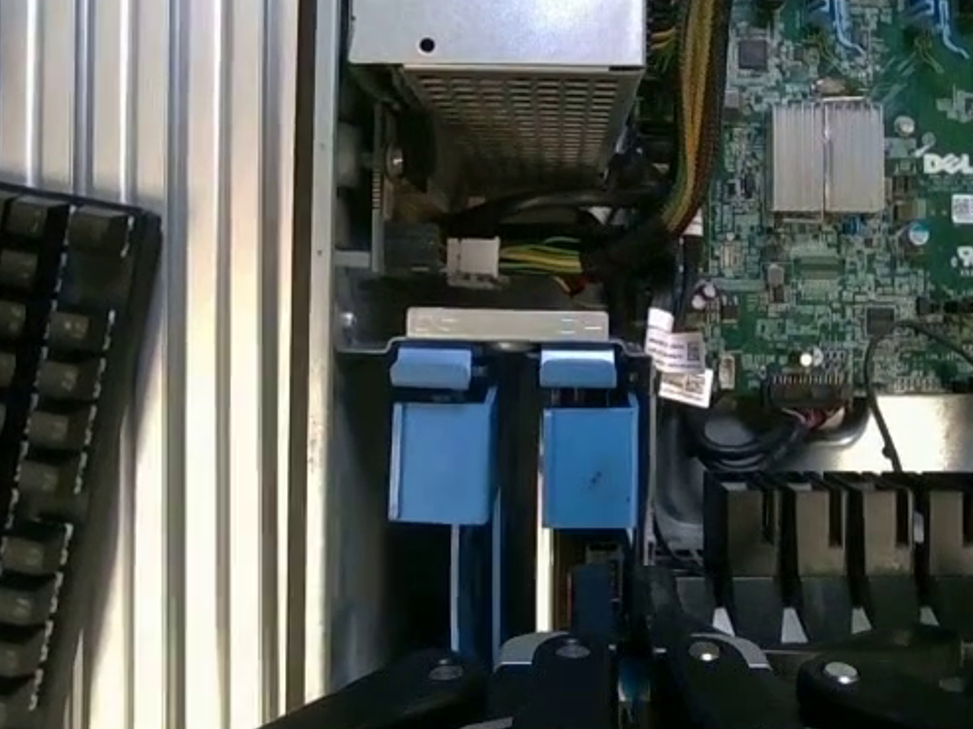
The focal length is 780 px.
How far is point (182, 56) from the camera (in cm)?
33.0
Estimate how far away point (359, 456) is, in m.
0.177
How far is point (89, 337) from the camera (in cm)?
29.3
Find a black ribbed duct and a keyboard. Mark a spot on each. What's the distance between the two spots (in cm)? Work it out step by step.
Black ribbed duct: at (879, 536), depth ≈ 23.0 cm
Keyboard: at (20, 462), depth ≈ 29.2 cm
Gap in the image plane ≈ 30.1 cm
Depth gap = 29.2 − 23.0 = 6.2 cm
Total distance = √(gap in the image plane² + depth gap²) = √(30.1² + 6.2²) = 30.7 cm
